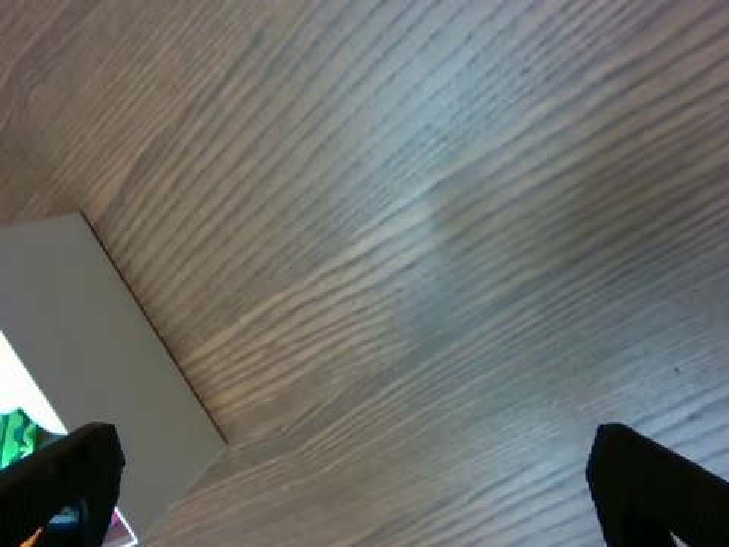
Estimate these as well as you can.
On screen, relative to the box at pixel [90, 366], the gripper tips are lower.
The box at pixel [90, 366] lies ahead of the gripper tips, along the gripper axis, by 16.0 cm.
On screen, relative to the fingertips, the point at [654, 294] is higher.
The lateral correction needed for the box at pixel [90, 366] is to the left.
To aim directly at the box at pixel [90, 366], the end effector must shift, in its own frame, down.
